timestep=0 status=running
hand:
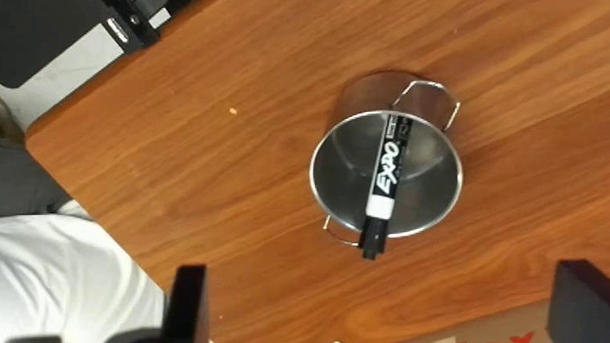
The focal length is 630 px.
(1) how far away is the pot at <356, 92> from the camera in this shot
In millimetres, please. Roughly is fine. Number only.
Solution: 436
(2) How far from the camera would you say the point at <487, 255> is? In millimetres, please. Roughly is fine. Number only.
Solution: 512
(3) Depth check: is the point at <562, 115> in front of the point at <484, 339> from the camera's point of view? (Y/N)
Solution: Y
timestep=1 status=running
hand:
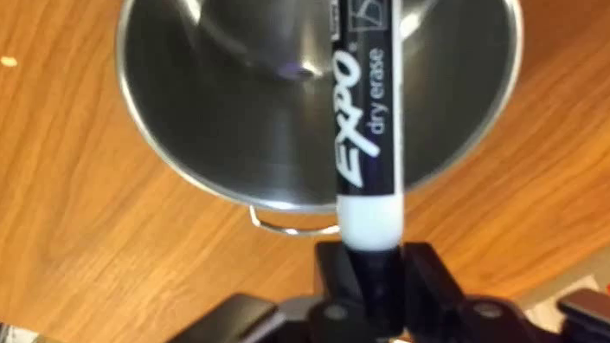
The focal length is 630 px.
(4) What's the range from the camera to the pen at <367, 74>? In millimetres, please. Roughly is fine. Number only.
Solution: 148
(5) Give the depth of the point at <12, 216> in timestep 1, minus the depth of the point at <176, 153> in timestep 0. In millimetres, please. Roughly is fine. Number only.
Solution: -222
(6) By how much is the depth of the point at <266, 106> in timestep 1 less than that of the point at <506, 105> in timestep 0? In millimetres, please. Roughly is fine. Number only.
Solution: 224
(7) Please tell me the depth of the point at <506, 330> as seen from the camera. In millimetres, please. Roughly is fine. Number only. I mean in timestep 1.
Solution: 118
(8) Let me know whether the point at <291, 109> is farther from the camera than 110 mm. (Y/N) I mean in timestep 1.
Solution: Y
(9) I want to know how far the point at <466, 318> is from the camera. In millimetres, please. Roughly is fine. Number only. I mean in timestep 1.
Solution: 123
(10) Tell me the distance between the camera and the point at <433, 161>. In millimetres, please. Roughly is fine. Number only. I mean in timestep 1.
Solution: 179
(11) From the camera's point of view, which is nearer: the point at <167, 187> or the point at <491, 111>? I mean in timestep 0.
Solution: point at <491, 111>
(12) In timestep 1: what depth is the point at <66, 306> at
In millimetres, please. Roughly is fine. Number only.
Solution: 351
